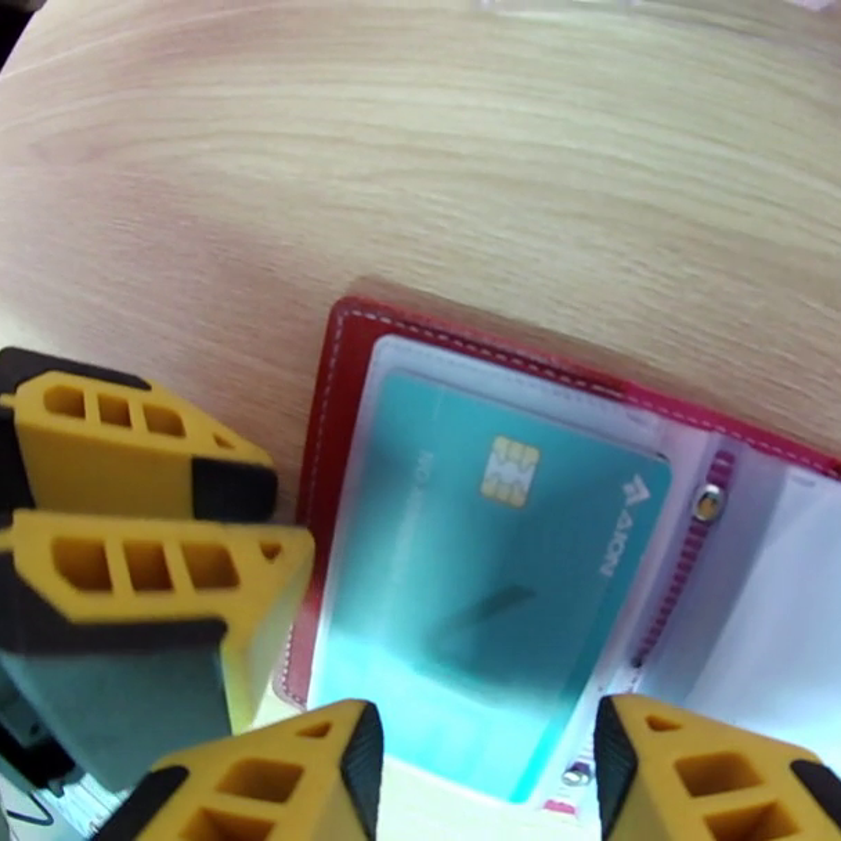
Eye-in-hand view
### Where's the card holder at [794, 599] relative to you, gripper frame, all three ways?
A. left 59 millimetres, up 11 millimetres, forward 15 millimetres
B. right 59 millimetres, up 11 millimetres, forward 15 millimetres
B

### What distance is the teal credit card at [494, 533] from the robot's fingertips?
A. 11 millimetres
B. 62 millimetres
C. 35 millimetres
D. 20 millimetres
C

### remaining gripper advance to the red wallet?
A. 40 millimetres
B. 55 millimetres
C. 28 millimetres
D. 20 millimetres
B

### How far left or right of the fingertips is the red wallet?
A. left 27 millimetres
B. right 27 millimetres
A

